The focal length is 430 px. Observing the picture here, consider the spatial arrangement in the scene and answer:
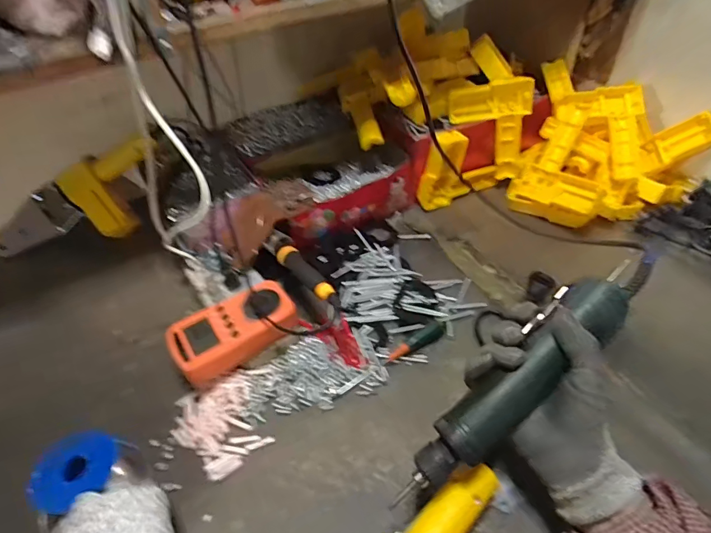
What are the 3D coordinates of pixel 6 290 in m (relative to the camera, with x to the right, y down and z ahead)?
(-0.472, 0.032, 0.584)

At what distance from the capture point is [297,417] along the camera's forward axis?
0.45 m

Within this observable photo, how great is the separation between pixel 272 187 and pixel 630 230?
51.1 cm

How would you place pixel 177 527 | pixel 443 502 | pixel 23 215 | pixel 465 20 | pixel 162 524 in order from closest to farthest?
pixel 162 524
pixel 443 502
pixel 177 527
pixel 23 215
pixel 465 20

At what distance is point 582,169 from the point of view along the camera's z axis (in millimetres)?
630

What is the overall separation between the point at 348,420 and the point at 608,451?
0.761 ft

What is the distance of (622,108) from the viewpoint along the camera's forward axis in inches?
24.72

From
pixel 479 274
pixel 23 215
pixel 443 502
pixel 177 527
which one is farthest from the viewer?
pixel 23 215

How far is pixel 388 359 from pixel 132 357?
0.982 ft

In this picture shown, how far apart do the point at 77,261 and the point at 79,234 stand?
0.153 feet

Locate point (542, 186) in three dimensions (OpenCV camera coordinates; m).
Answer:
(0.274, -0.118, 0.635)

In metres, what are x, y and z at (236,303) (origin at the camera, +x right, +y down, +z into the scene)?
(-0.130, 0.041, 0.472)

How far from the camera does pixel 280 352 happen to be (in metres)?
0.49

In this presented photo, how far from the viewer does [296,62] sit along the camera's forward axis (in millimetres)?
711

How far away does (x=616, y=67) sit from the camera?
2.156 ft

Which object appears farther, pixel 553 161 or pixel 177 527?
pixel 553 161

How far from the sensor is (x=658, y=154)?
624 mm

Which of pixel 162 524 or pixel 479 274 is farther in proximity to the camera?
pixel 479 274

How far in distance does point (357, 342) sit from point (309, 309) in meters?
0.09

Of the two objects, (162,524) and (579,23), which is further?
(579,23)

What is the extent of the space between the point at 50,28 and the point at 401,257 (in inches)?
17.38

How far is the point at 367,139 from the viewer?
0.63m

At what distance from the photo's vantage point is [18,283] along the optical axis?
23.21 inches
